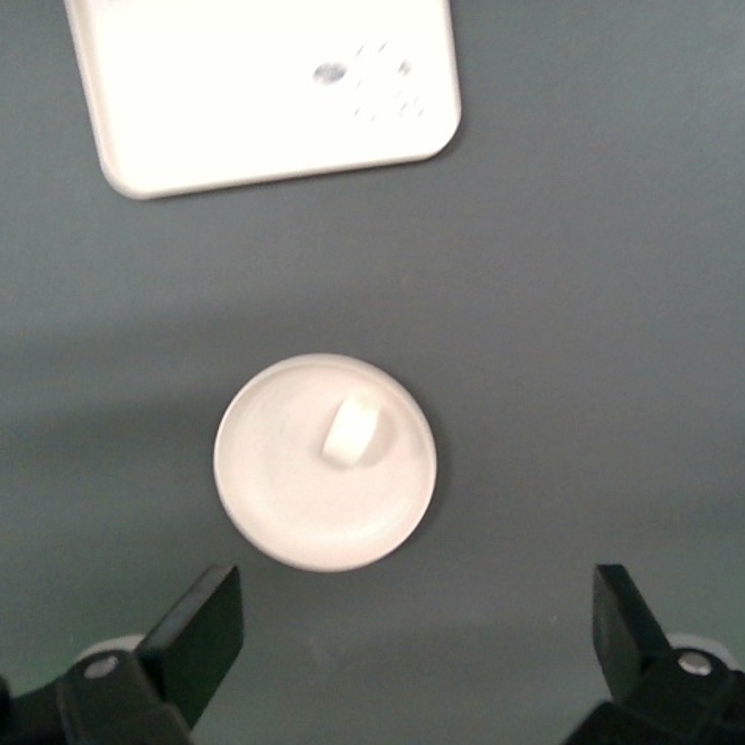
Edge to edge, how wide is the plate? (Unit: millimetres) Approximately 197 millimeters.
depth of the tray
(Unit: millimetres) Approximately 504 millimeters.
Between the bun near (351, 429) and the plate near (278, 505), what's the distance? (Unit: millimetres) Approximately 119 millimeters.
